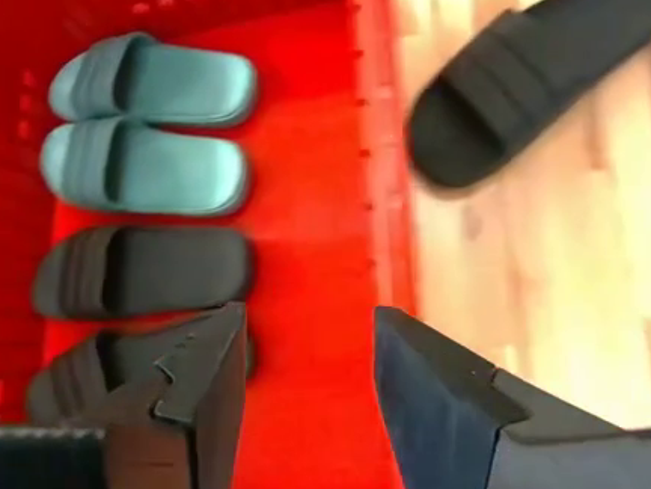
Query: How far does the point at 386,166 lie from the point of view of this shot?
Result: Roughly 26.6cm from the viewpoint.
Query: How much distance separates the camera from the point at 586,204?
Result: About 43.2cm.
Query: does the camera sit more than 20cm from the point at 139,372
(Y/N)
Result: Y
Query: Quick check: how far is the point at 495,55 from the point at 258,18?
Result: Around 26.1cm, point to point.
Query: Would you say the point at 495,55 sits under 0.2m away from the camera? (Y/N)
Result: N
